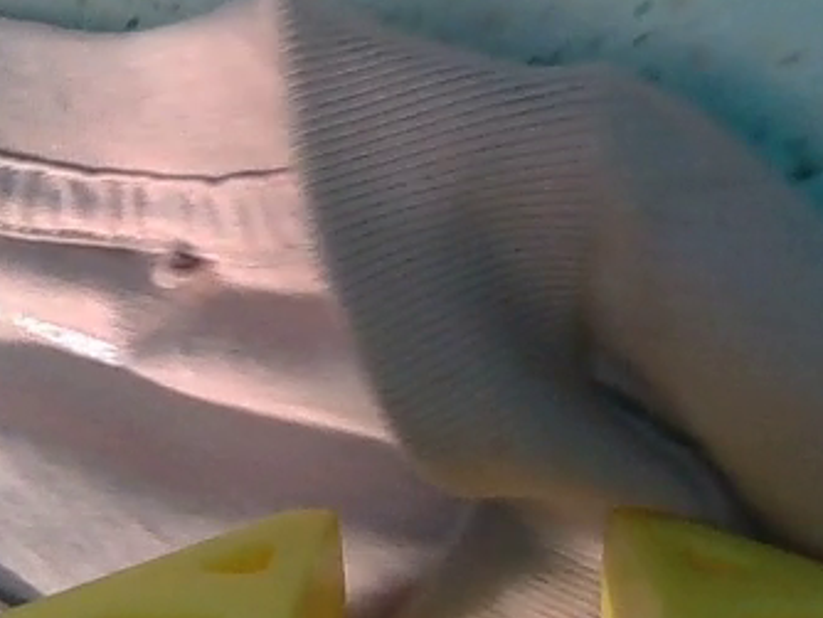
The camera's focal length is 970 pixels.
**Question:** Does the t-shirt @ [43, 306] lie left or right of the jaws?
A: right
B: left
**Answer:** B: left

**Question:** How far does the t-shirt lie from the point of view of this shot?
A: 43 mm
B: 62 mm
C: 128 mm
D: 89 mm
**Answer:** C: 128 mm

